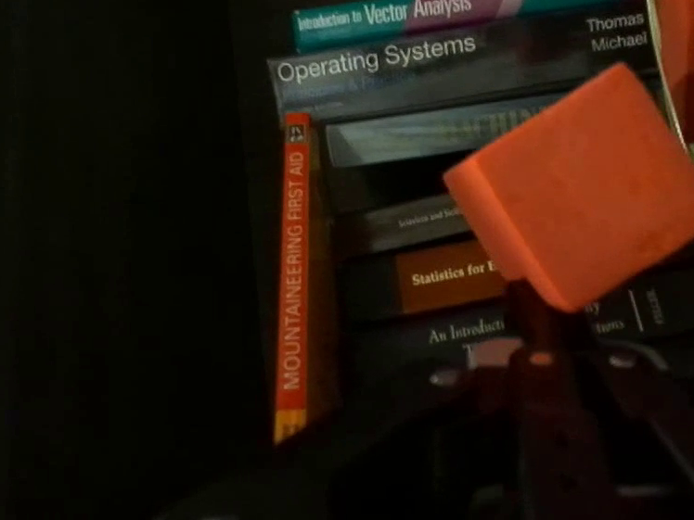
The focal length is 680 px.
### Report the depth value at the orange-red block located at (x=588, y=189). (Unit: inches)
Approximately 5.5 in

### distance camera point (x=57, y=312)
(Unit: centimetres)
Approximately 29.2 cm

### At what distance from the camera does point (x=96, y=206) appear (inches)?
Approximately 13.3 in

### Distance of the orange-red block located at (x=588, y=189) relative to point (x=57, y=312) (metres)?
Approximately 0.230 m

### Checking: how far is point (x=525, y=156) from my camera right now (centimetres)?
Approximately 14.2 cm

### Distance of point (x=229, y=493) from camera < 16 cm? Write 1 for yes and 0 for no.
1

